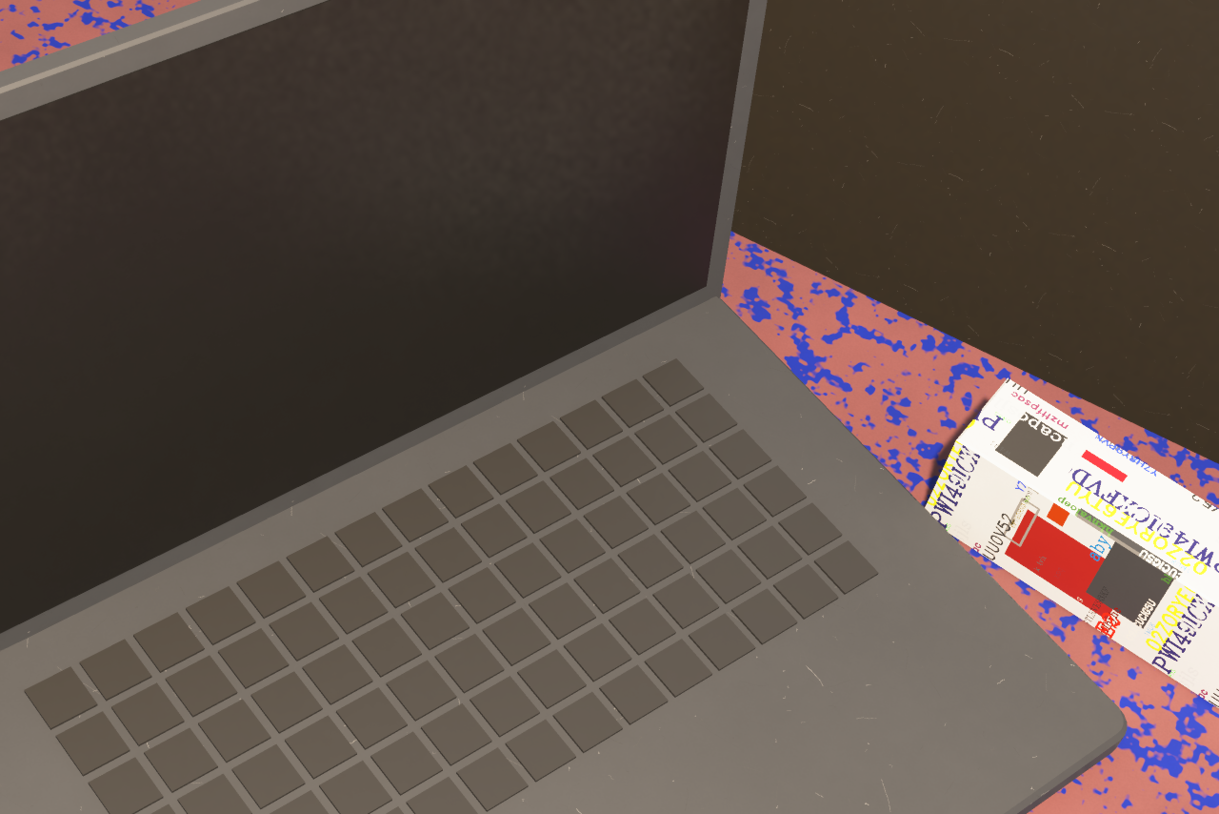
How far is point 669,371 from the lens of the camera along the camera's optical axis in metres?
0.814

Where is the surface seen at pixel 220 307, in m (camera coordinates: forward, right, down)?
(0.667, -0.115, -0.029)

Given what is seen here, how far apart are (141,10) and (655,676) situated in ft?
1.195

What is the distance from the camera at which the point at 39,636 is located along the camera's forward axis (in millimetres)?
702

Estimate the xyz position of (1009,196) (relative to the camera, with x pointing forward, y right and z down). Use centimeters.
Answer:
(115.3, 20.5, -10.8)

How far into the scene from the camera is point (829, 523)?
30.80 inches

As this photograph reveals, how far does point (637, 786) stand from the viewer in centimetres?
70.4

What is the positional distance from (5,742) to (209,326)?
0.140 meters

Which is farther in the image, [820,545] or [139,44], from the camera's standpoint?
[820,545]

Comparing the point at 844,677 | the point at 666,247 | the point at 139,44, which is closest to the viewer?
the point at 139,44

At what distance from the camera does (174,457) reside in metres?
0.694

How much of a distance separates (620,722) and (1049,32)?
1.638 feet

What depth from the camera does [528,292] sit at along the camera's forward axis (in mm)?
763

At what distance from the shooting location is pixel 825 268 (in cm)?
124.4

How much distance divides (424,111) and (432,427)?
13.9cm

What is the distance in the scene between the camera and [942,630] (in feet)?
2.502

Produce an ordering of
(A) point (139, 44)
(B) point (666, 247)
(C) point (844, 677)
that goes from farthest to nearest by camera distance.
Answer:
(B) point (666, 247) → (C) point (844, 677) → (A) point (139, 44)

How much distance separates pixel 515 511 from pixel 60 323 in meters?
0.191

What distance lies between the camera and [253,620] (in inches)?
28.25

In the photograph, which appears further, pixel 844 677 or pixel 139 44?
pixel 844 677

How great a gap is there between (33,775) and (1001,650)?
31.8cm

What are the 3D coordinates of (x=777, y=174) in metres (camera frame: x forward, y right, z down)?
(1.215, 0.091, -0.125)
